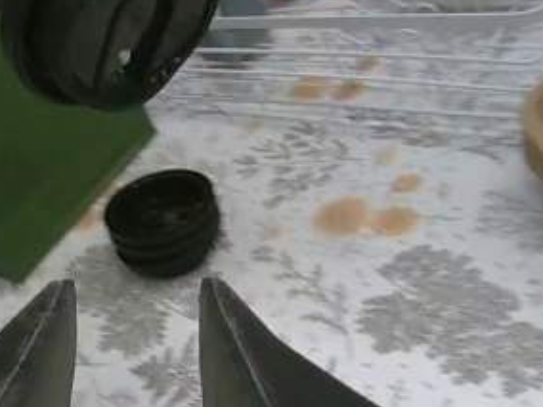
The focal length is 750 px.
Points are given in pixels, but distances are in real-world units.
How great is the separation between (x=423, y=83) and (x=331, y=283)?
220mm

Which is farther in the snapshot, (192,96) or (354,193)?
(192,96)

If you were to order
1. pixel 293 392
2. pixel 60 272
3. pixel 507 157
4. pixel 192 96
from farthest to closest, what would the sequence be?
pixel 192 96, pixel 60 272, pixel 507 157, pixel 293 392

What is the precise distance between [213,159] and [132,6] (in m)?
0.424

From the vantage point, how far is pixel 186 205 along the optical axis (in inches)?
23.38

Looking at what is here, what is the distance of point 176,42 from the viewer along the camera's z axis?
0.279 metres

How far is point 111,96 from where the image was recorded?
27.2cm

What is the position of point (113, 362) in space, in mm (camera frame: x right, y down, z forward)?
(-114, 115, 533)

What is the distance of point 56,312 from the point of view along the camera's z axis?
120 millimetres

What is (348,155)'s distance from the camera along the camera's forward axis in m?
0.623

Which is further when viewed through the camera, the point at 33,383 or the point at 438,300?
the point at 438,300

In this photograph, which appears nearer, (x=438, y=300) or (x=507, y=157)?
(x=438, y=300)

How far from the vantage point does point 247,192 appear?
629mm

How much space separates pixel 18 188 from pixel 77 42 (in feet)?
1.321

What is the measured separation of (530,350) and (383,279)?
103 millimetres

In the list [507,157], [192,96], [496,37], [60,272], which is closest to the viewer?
[507,157]

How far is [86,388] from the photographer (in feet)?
1.713

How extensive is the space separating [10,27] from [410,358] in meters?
0.323

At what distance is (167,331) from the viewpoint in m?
0.541

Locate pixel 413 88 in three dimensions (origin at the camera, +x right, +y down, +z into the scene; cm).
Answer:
(11.7, -9.6, 65.9)

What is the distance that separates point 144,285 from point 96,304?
42 millimetres

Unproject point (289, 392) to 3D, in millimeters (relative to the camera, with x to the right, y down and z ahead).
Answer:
(2, 23, 91)

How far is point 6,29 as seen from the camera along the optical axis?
0.783ft
